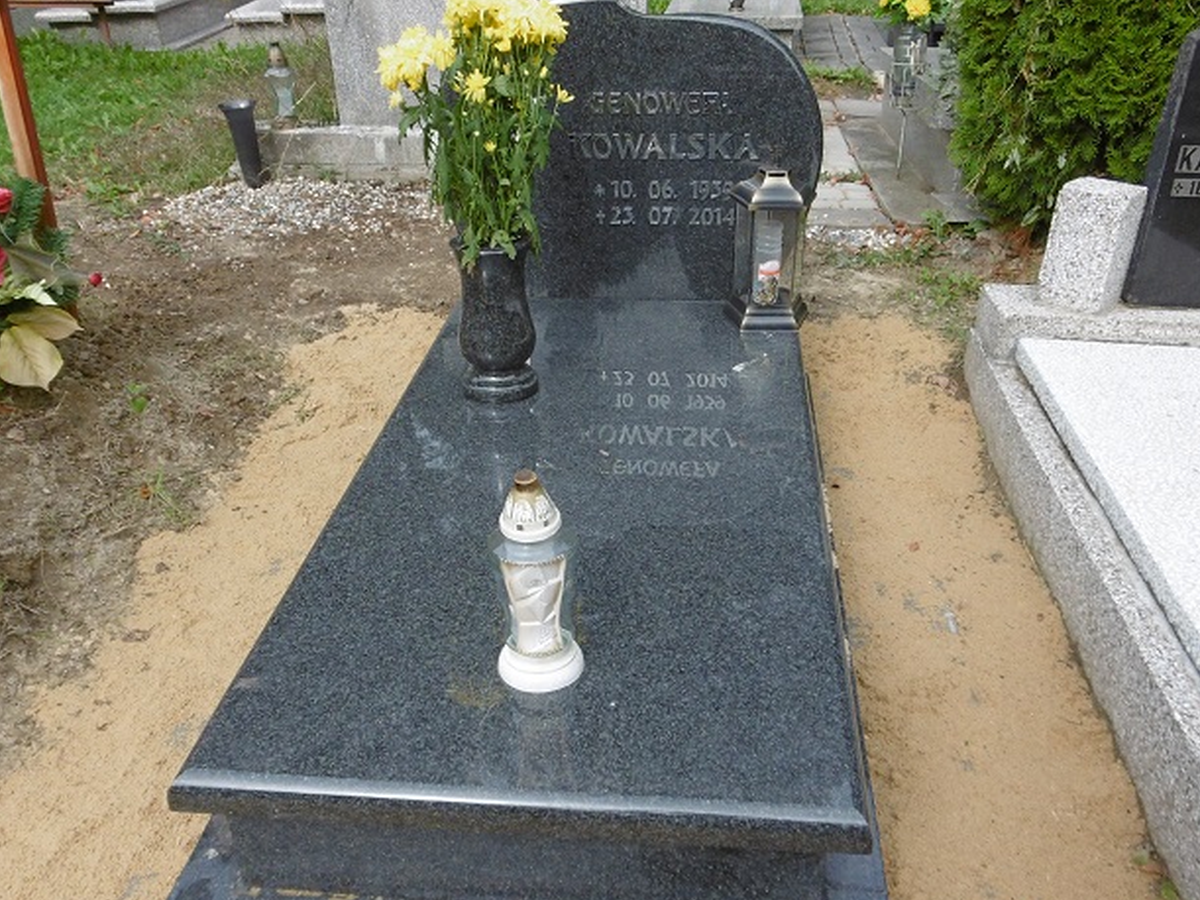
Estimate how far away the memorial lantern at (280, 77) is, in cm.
462.0
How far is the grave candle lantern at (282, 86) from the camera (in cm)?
462.0
